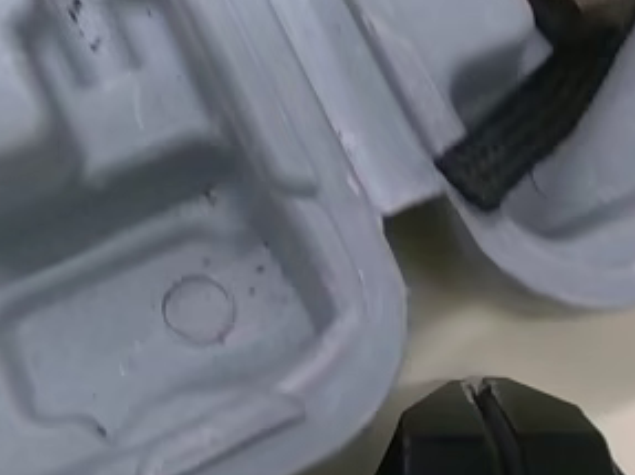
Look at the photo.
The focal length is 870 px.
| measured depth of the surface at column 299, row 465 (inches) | 3.1 |
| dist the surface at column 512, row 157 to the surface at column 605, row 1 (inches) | 0.9 |
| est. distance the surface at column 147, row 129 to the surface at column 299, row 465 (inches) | 1.6 |
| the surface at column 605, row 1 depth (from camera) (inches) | 3.8 |
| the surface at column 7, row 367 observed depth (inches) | 3.8 |
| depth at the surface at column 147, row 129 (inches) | 3.8 |
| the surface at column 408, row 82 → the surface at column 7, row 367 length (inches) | 2.1 |
